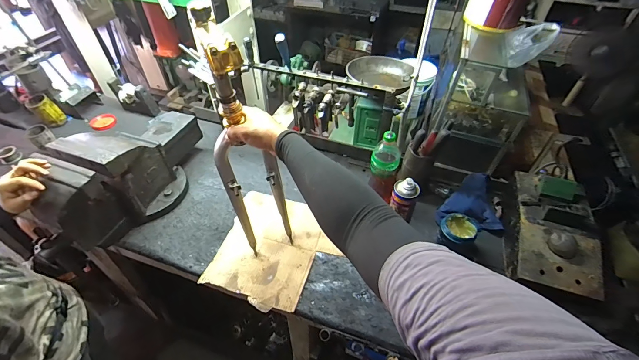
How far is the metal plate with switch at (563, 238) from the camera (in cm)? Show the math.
Endpoints: (515, 172), (602, 300)
Actual span: about 40.6 cm
Apparent span = sqrt((602 - 515)^2 + (300 - 172)^2) = 155 px
Focal length: about 310 px
Distance = focal length * actual span / apparent span = 310 * 40.6 / 155 = 81.2 cm
